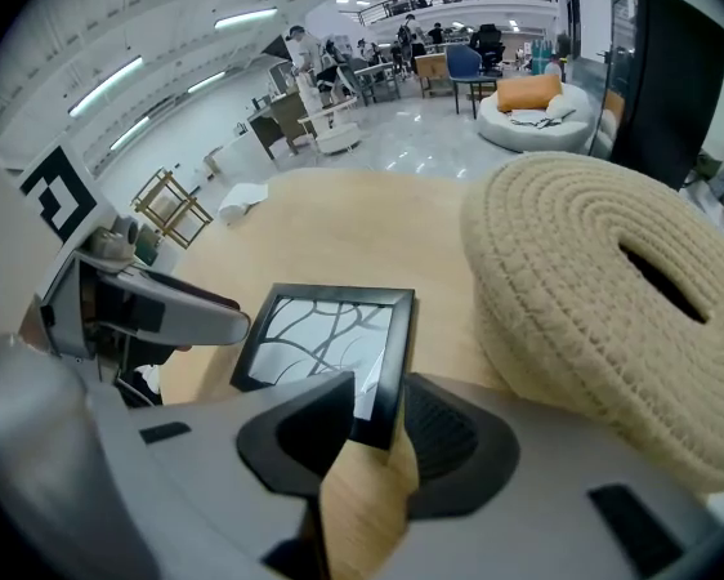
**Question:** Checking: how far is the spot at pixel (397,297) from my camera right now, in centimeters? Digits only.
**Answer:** 14.9

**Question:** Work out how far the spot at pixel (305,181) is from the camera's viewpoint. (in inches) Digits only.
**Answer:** 14.5

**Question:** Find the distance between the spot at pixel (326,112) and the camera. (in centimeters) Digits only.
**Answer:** 124.8

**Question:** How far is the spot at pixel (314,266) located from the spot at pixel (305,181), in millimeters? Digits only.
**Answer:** 261

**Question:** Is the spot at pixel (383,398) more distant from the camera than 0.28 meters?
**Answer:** No

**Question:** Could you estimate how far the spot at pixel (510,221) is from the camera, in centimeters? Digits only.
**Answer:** 6.1

